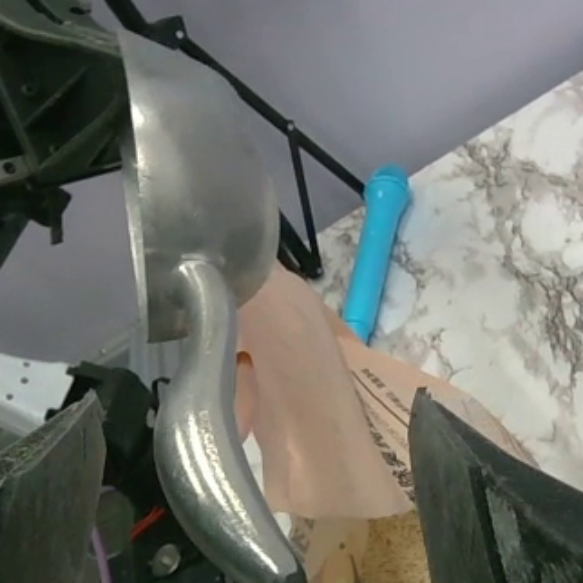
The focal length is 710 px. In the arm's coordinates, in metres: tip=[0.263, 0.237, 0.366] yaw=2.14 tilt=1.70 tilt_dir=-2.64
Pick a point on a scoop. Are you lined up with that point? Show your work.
Scoop: at (198, 185)
Going straight down, the gripper lands at: (256, 414)
Gap right in the picture ≈ -0.007 m
Gap up in the picture ≈ 0.065 m
Picture right, in the arm's axes = (cos(yaw), sin(yaw)) = (cos(2.14), sin(2.14)) = (-0.539, 0.842)
Picture up, in the arm's axes = (-sin(yaw), cos(yaw)) = (-0.842, -0.539)
Move = gap right * picture right + gap up * picture up = -0.007 * (-0.539, 0.842) + 0.065 * (-0.842, -0.539) = (-0.051, -0.041) m
New position = tip + move = (0.263, 0.237) + (-0.051, -0.041) = (0.212, 0.196) m
Distance to move = sqrt((-0.051)^2 + (-0.041)^2) = 0.065 m
Lined up (within 0.02 m)? 0.065 >= 0.02, so no
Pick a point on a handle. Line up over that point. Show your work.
Handle: at (214, 496)
Going straight down, the gripper lands at: (256, 414)
Gap right in the picture ≈ -0.002 m
Gap up in the picture ≈ -0.025 m
Picture right, in the arm's axes = (cos(yaw), sin(yaw)) = (cos(2.14), sin(2.14)) = (-0.539, 0.842)
Picture up, in the arm's axes = (-sin(yaw), cos(yaw)) = (-0.842, -0.539)
Move = gap right * picture right + gap up * picture up = -0.002 * (-0.539, 0.842) + (-0.025) * (-0.842, -0.539) = (0.022, 0.012) m
New position = tip + move = (0.263, 0.237) + (0.022, 0.012) = (0.285, 0.249) m
Distance to move = sqrt(0.022^2 + 0.012^2) = 0.025 m
Lined up already (within 0.02 m)? 0.025 >= 0.02, so no
